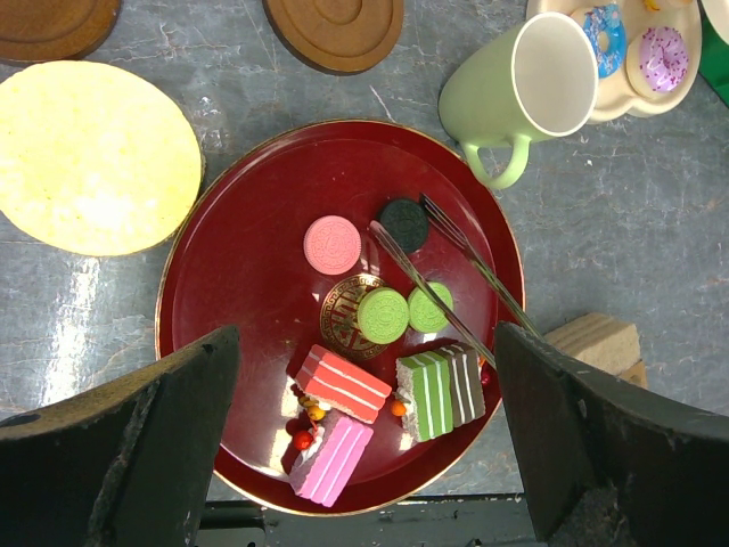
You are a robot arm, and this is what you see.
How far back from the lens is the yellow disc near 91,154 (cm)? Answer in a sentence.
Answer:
The range from the camera to the yellow disc near 91,154 is 24.1 centimetres.
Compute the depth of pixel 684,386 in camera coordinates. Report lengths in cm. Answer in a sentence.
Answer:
In camera coordinates, pixel 684,386 has a depth of 56.9 centimetres.
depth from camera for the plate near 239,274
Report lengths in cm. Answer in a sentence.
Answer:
Seen from the camera, the plate near 239,274 lies at a depth of 31.7 centimetres.
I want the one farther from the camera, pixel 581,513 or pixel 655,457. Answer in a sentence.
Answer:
Seen from the camera, of pixel 581,513 and pixel 655,457 the further one is pixel 581,513.
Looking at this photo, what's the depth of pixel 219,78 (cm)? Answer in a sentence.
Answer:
The estimated depth of pixel 219,78 from the camera is 30.3 centimetres.
